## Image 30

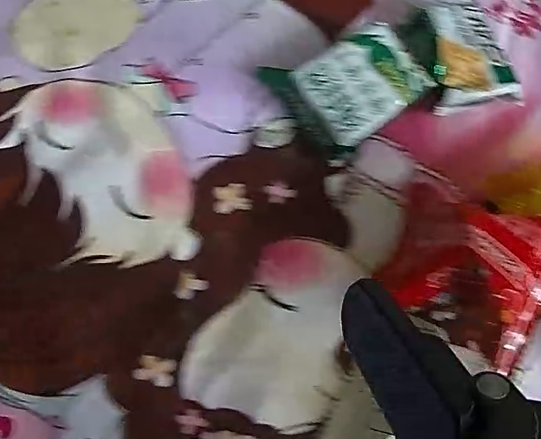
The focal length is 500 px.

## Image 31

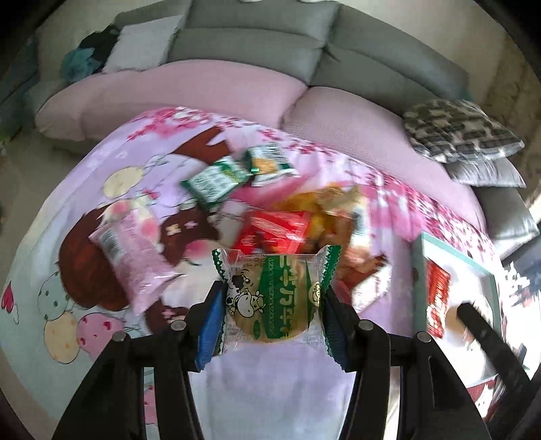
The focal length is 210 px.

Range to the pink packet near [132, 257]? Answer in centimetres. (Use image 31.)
around 16.3 cm

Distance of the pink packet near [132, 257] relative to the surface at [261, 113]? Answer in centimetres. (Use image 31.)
around 44.2 cm

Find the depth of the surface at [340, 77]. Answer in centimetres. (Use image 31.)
around 67.5 cm

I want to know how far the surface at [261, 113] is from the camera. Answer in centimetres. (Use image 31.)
around 45.0 cm

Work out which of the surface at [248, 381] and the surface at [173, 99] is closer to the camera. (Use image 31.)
the surface at [248, 381]

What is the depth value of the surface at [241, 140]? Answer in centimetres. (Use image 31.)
around 32.3 cm

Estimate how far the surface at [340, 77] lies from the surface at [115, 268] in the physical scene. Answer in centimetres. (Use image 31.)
around 98.9 cm

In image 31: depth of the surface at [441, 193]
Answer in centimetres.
around 39.1 cm

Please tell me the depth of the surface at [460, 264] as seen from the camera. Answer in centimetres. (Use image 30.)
around 17.5 cm

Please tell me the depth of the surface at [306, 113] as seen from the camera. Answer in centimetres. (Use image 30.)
around 21.6 cm

